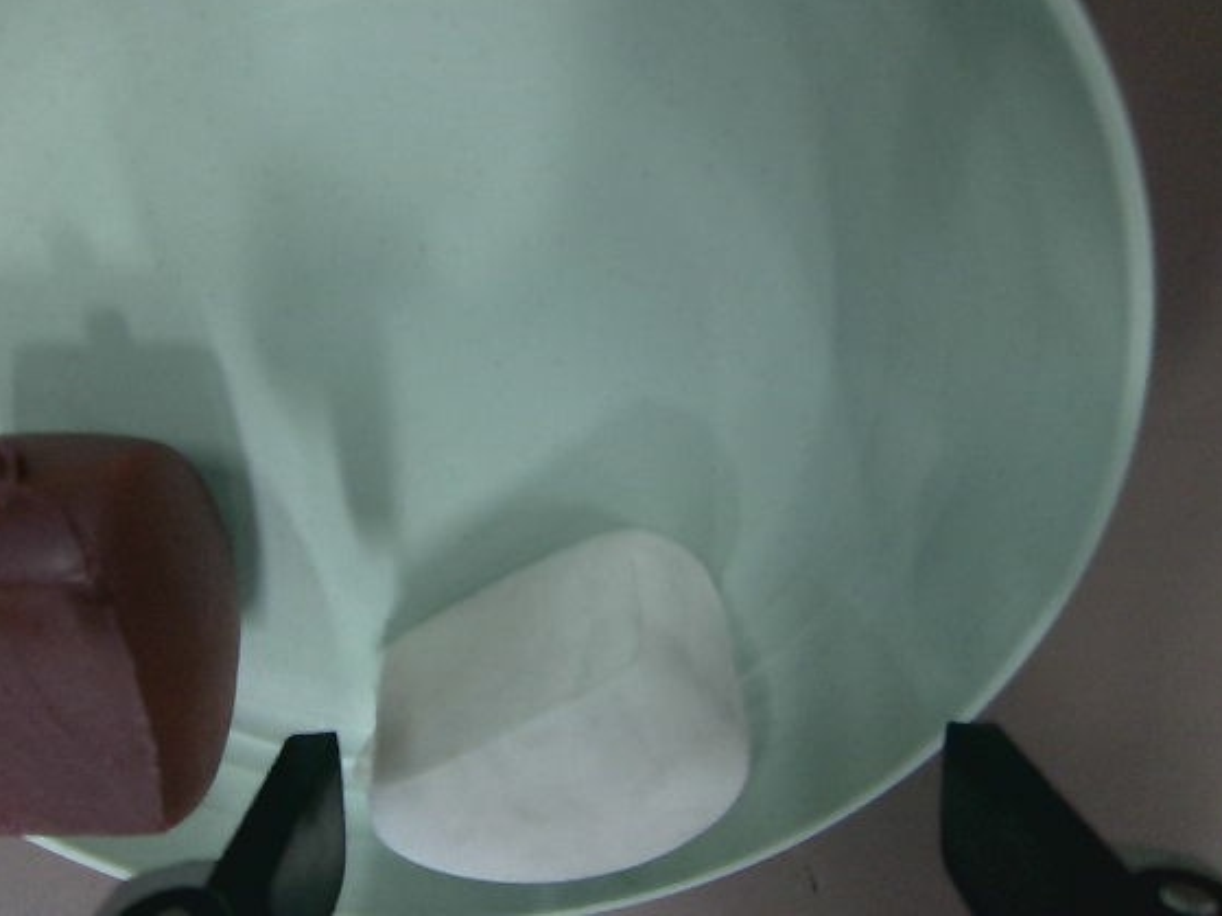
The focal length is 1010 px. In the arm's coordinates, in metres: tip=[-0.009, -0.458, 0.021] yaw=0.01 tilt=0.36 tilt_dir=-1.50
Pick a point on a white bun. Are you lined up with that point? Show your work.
White bun: pixel (565, 711)
Where the gripper would land: (635, 758)
Gap right in the picture ≈ -0.011 m
Gap up in the picture ≈ 0.020 m
Picture right, in the arm's axes = (cos(yaw), sin(yaw)) = (cos(0.01), sin(0.01)) = (1.000, 0.010)
Picture up, in the arm's axes = (-sin(yaw), cos(yaw)) = (-0.010, 1.000)
Move = gap right · picture right + gap up · picture up = -0.011 · (1.000, 0.010) + 0.020 · (-0.010, 1.000) = (-0.011, 0.020) m
Target = tip + move = (-0.009, -0.458) + (-0.011, 0.020) = (-0.020, -0.438) m
Distance to move = √((-0.011)² + 0.020²) = 0.023 m
Lined up (within 0.02 m)? 0.023 ≥ 0.02, so no
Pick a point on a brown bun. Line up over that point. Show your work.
Brown bun: pixel (60, 635)
Where the gripper would land: (635, 758)
Gap right in the picture ≈ -0.074 m
Gap up in the picture ≈ 0.042 m
Picture right, in the arm's axes = (cos(yaw), sin(yaw)) = (cos(0.01), sin(0.01)) = (1.000, 0.010)
Picture up, in the arm's axes = (-sin(yaw), cos(yaw)) = (-0.010, 1.000)
Move = gap right · picture right + gap up · picture up = -0.074 · (1.000, 0.010) + 0.042 · (-0.010, 1.000) = (-0.074, 0.041) m
Target = tip + move = (-0.009, -0.458) + (-0.074, 0.041) = (-0.083, -0.417) m
Distance to move = √((-0.074)² + 0.041²) = 0.085 m
Lined up before moving (within 0.02 m)? 0.085 ≥ 0.02, so no
